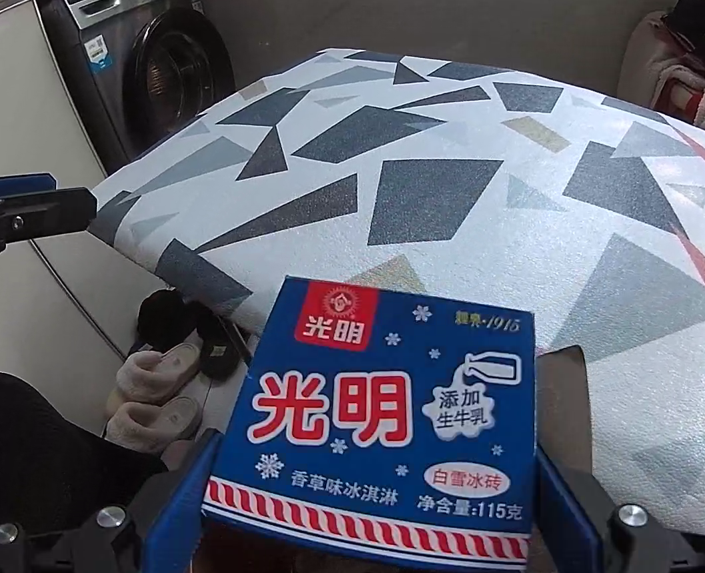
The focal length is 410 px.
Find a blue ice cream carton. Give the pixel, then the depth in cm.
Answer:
(385, 425), 10.1 cm

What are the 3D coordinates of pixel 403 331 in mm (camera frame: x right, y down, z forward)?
(15, 13, 119)

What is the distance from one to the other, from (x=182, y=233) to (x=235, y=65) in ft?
3.82

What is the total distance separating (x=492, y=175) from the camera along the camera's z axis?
34.1cm

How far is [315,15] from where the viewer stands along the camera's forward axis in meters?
1.09

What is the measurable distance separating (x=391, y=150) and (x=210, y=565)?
0.45m

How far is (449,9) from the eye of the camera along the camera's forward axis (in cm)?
102.2

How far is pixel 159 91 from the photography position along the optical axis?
95.8 centimetres

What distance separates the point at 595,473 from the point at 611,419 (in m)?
0.03

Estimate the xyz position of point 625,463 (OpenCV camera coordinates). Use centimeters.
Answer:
(13.5, 8.5, 15.6)

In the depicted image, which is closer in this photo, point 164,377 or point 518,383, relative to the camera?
point 518,383

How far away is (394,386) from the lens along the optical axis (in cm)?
10.8

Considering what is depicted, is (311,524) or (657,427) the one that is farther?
(657,427)

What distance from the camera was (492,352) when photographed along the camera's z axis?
0.365 feet

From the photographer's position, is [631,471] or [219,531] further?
[219,531]

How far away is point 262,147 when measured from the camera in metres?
0.45

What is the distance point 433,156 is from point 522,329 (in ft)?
0.97

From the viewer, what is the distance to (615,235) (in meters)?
0.27
